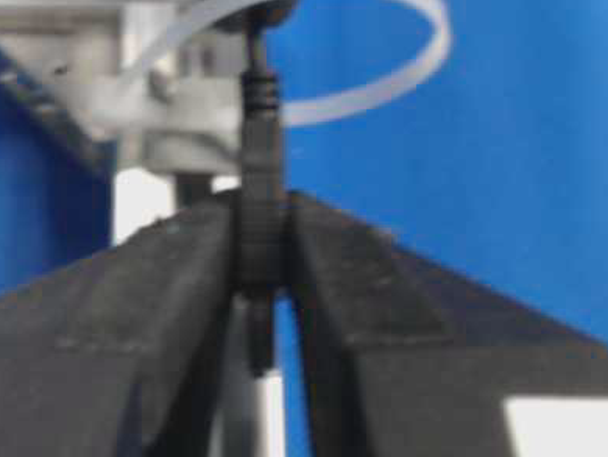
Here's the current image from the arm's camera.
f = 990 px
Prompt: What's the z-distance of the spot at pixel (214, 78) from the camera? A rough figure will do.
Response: roughly 0.19 m

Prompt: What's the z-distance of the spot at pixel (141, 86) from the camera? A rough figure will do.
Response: roughly 0.18 m

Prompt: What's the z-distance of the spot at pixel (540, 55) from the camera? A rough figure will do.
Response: roughly 0.25 m

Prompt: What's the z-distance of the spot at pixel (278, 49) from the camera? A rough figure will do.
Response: roughly 0.24 m

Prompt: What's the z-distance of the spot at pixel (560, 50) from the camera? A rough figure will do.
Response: roughly 0.25 m

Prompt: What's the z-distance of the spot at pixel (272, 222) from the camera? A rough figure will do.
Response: roughly 0.15 m

